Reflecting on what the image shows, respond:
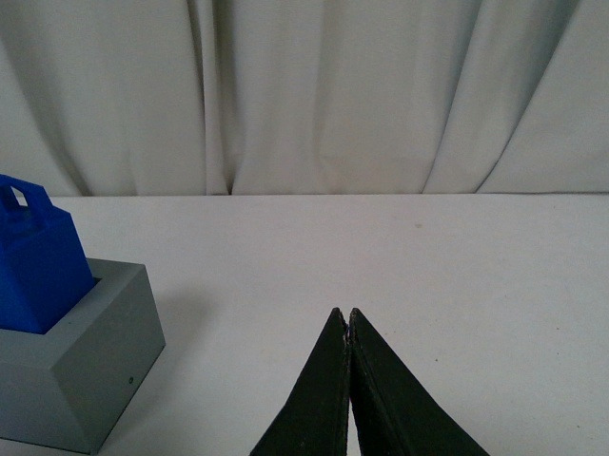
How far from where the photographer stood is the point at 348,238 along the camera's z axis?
462 mm

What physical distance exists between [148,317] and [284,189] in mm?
325

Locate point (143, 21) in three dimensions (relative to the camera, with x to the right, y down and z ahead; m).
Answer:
(-0.178, -0.233, 0.412)

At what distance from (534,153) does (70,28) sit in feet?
1.975

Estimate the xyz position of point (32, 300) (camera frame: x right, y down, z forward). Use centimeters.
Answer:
(-14.7, 3.7, 20.2)

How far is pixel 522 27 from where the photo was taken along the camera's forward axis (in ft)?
1.392

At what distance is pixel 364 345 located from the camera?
8.1cm

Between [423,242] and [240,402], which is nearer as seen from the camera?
[240,402]

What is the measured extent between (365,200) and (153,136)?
304 millimetres

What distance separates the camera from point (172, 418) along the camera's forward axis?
25.6 centimetres

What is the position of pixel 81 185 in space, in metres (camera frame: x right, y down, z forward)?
(-0.340, -0.071, 0.571)

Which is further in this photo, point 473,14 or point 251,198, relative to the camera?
point 251,198

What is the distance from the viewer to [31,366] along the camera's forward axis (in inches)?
7.52

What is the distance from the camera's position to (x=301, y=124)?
1.630 ft

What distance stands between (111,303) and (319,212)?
327 mm

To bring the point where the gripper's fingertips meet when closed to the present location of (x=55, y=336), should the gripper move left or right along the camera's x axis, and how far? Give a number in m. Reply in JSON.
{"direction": "left", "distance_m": 0.145}

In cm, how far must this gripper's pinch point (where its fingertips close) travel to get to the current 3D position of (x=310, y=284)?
28.8

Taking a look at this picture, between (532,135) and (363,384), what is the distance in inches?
20.92

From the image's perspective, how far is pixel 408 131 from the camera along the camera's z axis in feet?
1.654

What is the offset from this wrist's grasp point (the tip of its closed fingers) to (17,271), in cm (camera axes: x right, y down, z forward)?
(-15.5, -0.3, 9.1)

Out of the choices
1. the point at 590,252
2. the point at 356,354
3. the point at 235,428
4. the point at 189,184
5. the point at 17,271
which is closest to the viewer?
the point at 356,354

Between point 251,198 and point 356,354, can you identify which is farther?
point 251,198

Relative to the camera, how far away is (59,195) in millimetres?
561

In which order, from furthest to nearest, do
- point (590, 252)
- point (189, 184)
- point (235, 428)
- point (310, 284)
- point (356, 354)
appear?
point (189, 184)
point (590, 252)
point (310, 284)
point (235, 428)
point (356, 354)

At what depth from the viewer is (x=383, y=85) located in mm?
465

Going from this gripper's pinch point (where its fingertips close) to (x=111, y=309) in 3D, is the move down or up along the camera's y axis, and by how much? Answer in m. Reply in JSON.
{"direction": "down", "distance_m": 0.025}
